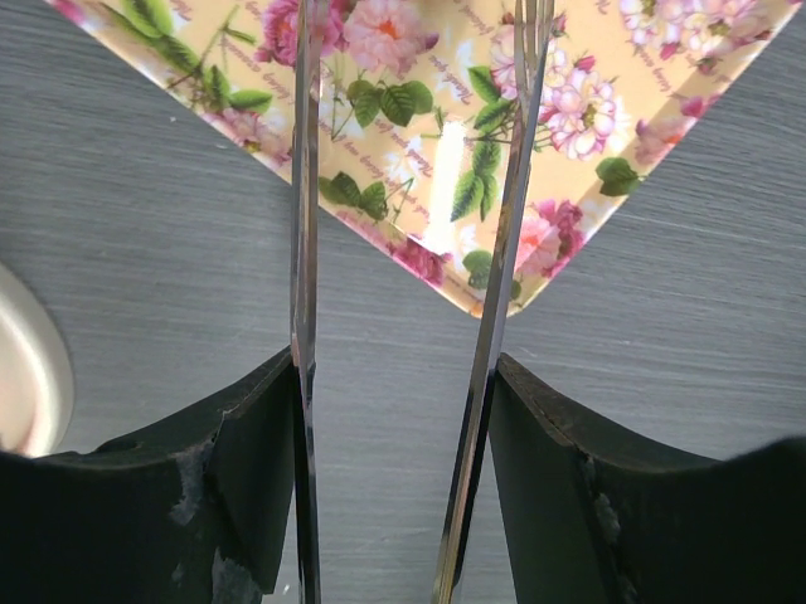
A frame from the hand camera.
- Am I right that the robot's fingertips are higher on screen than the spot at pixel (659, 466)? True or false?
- True.
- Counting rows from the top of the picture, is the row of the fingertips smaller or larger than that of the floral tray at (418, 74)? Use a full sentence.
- The row number is larger for the fingertips.
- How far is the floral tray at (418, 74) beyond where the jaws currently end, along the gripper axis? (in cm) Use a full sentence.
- Along the tool axis, the floral tray at (418, 74) sits beyond the tool tip by 12.8 centimetres.
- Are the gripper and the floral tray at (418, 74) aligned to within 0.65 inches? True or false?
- False.
